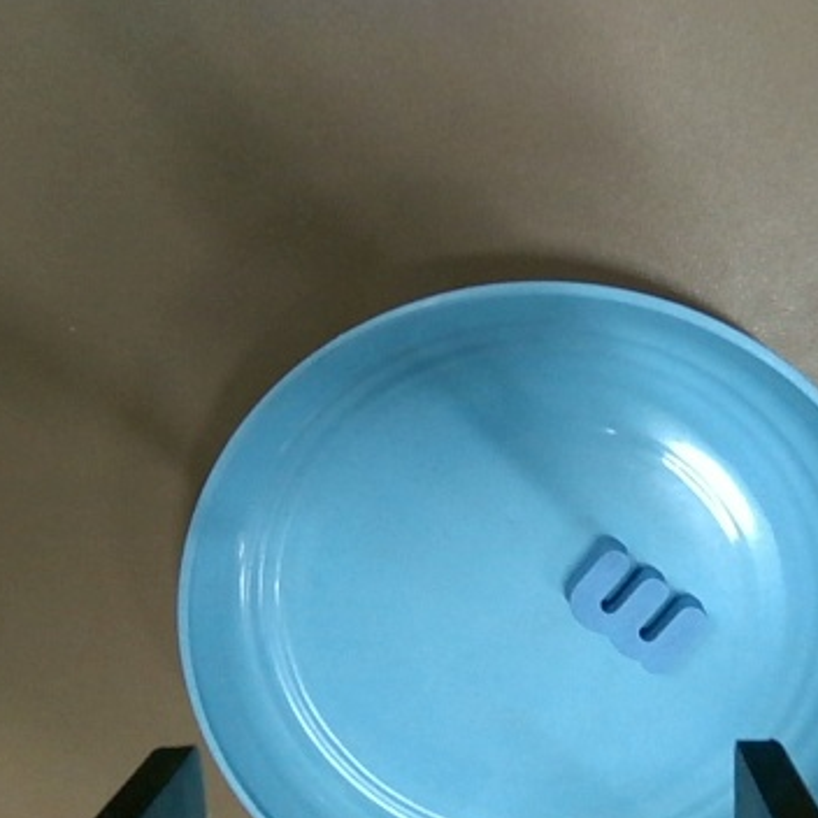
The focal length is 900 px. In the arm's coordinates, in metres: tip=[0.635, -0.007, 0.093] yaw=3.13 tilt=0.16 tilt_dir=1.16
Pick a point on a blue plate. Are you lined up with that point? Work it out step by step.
Blue plate: pixel (542, 540)
Going straight down, the gripper lands at: (507, 558)
Error right in the picture: about 0.010 m
Error up in the picture: about 0.005 m
Picture right, in the arm's axes = (cos(yaw), sin(yaw)) = (cos(3.13), sin(3.13)) = (-1.000, 0.012)
Picture up, in the arm's axes = (-sin(yaw), cos(yaw)) = (-0.012, -1.000)
Move = error right * picture right + error up * picture up = 0.010 * (-1.000, 0.012) + 0.005 * (-0.012, -1.000) = (-0.010, -0.005) m
New position = tip + move = (0.635, -0.007) + (-0.010, -0.005) = (0.625, -0.012) m
Distance to move = sqrt((-0.010)^2 + (-0.005)^2) = 0.011 m
Lined up (within 0.02 m)? 0.011 < 0.02, so yes
